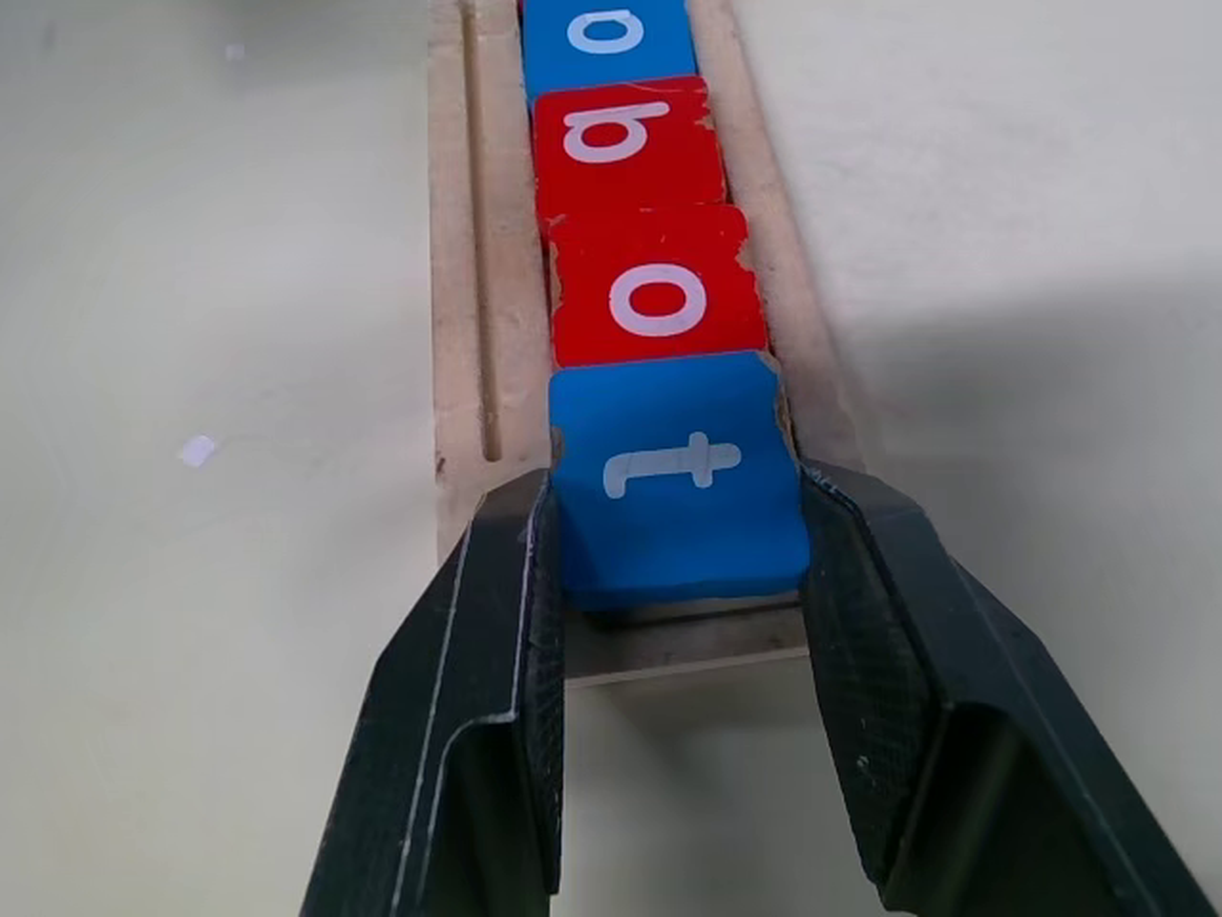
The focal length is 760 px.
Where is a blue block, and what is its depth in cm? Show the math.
Location: (676, 472)
Edges: (556, 491), (798, 469)
Size in pixels = √((798 − 556)² + (491 − 469)²) = 243 px
Actual size ≈ 3.0 cm
Distance from the camera = focal length × actual size ÷ size in pixels = 760 × 3.0 ÷ 243 = 9.4 cm
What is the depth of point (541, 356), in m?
0.115
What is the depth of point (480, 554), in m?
0.074
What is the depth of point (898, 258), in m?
0.128
